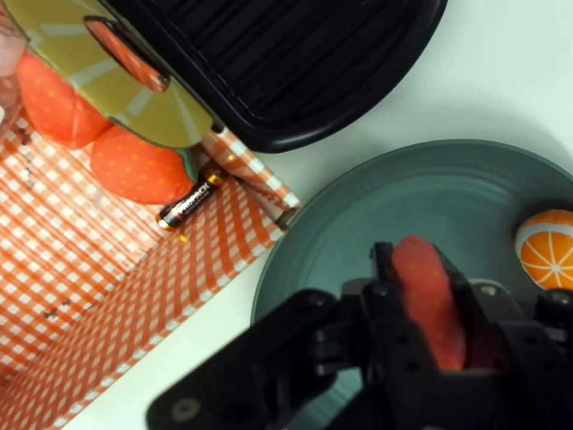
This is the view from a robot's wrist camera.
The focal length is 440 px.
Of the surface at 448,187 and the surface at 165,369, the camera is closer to the surface at 448,187.
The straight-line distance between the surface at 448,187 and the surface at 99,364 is 225 mm.
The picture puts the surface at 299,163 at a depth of 285 mm.
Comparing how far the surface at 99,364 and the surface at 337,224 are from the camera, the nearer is the surface at 99,364.
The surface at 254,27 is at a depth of 264 mm.
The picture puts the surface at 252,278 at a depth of 307 mm.
